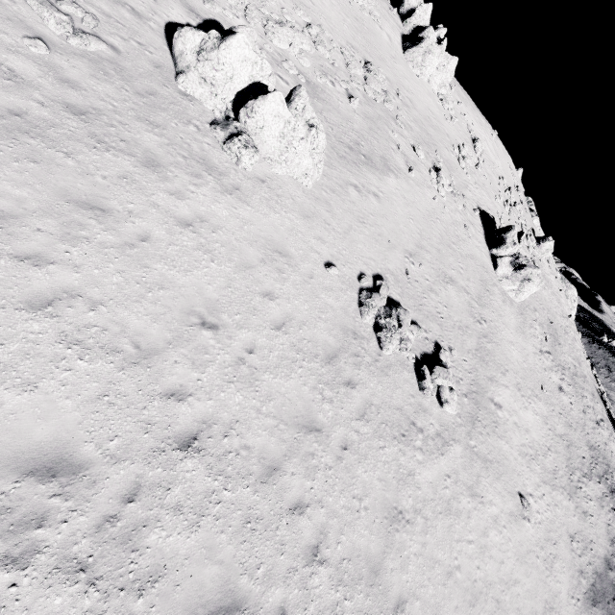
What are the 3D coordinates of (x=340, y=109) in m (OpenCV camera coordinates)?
(2.03, -12.13, 18.80)

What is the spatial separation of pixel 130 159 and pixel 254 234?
4161 millimetres

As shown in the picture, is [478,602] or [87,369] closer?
[87,369]

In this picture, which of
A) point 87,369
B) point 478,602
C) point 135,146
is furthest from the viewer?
point 478,602

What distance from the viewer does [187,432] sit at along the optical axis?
693 cm

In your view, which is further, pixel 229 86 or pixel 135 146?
pixel 229 86

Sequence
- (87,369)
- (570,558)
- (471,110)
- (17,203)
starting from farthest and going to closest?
(471,110)
(570,558)
(17,203)
(87,369)

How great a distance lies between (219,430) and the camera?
7.36 metres

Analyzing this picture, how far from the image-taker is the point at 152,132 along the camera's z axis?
991cm

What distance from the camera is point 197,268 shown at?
29.0 feet

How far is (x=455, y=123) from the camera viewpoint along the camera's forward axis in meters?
32.8

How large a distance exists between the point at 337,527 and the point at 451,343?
11638 mm

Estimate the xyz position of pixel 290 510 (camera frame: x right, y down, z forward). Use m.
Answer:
(-0.41, 5.00, 7.57)

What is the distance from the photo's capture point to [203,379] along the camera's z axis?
302 inches

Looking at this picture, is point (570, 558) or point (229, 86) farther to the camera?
point (570, 558)

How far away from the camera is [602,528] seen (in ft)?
59.3

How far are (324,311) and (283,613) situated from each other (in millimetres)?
8114

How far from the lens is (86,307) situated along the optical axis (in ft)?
22.1

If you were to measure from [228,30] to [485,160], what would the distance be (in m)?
36.0

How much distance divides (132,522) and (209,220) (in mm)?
7881

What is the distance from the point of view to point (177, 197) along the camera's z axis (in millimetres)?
9430

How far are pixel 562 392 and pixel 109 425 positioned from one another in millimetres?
31759

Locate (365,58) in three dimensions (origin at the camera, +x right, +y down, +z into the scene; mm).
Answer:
(4490, -19260, 23750)
